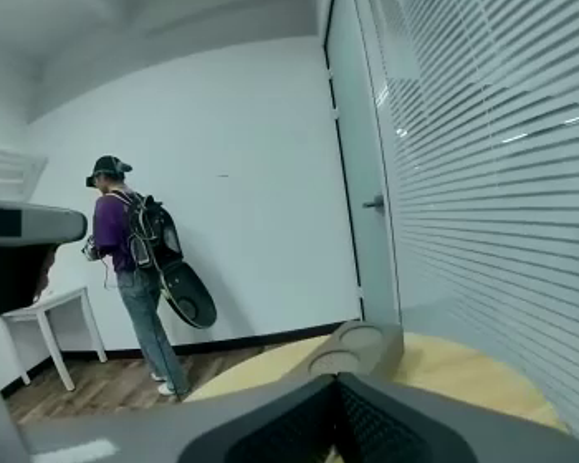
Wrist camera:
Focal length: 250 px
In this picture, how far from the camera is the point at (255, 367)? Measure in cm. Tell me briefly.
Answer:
About 49 centimetres.
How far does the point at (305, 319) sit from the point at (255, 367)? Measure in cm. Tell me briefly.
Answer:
I'd say 161 centimetres.
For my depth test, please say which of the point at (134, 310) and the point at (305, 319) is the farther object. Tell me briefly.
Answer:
The point at (305, 319) is the farther one.
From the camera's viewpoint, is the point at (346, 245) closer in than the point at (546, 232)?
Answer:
no
